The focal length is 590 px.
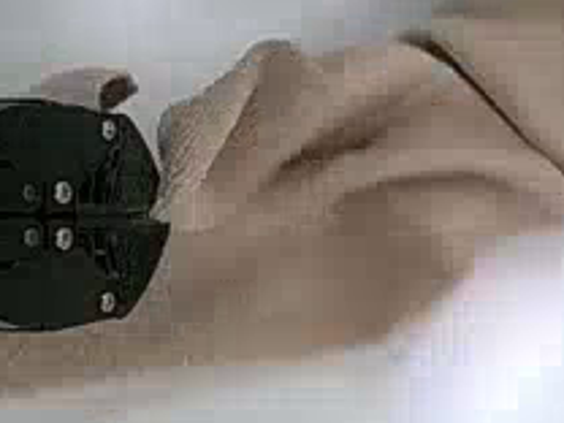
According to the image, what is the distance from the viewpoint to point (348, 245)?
334 mm

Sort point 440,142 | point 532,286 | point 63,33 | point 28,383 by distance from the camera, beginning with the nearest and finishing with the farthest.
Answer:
point 28,383, point 63,33, point 440,142, point 532,286

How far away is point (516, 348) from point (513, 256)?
0.063 meters

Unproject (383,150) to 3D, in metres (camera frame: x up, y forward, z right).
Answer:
(0.035, 0.336, 0.059)

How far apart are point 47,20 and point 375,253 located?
20.8 cm

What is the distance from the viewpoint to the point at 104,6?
317 millimetres

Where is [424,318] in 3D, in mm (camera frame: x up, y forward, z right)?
(-66, 354, 88)

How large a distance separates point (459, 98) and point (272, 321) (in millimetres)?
182

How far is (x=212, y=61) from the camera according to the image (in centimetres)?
33.5

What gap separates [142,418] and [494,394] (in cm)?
21.7

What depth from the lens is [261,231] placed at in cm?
31.2

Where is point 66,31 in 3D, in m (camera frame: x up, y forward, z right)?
(0.089, 0.306, -0.105)

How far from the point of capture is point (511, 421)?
364 mm

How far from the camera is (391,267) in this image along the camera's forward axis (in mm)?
343

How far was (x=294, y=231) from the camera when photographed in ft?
1.052

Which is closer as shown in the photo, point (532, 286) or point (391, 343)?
point (391, 343)

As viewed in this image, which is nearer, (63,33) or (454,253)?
(63,33)

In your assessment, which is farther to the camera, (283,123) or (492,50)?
(492,50)

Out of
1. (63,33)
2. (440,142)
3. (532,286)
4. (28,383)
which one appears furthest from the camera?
(532,286)

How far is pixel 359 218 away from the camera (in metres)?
0.338

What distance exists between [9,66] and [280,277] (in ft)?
0.537

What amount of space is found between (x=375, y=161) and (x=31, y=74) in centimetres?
17.8

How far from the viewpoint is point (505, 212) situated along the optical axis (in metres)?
0.382
